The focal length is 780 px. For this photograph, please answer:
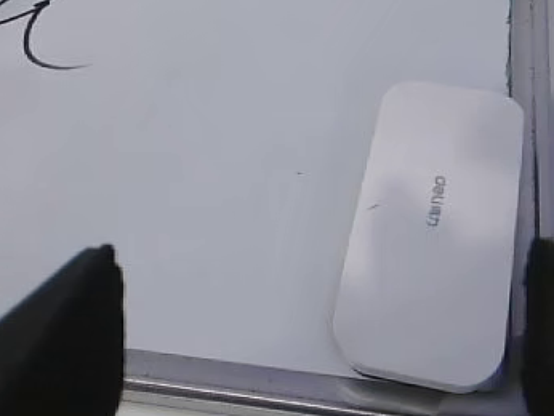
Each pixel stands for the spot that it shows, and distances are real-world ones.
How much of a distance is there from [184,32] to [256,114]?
0.069 meters

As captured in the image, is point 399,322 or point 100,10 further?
point 100,10

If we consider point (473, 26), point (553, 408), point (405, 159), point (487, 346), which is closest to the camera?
point (553, 408)

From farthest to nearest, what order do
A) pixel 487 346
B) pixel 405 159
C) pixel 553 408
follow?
1. pixel 405 159
2. pixel 487 346
3. pixel 553 408

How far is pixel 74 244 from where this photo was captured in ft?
1.160

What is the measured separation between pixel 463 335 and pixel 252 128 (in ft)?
0.476

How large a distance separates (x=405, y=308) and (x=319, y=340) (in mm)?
43

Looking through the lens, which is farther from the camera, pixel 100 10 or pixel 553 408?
pixel 100 10

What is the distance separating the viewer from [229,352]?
321 mm

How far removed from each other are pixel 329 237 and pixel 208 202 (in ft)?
0.188

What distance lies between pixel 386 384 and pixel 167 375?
85 millimetres

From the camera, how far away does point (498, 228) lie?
0.304 m

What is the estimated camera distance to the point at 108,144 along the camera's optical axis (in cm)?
37.9

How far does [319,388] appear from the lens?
30.6 cm

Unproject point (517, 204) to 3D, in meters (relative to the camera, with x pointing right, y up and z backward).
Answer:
(0.105, 0.002, -0.337)

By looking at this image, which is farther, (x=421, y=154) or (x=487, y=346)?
(x=421, y=154)

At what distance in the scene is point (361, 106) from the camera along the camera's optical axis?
375mm

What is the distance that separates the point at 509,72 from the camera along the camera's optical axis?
14.69 inches

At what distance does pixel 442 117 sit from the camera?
335 millimetres

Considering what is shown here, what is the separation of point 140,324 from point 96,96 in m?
0.125

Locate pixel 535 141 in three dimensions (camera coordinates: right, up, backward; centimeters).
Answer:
(11.9, 3.0, -35.3)

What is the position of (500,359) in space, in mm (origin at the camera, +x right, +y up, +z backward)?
(79, -53, -282)

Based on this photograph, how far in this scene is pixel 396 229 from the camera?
307 mm
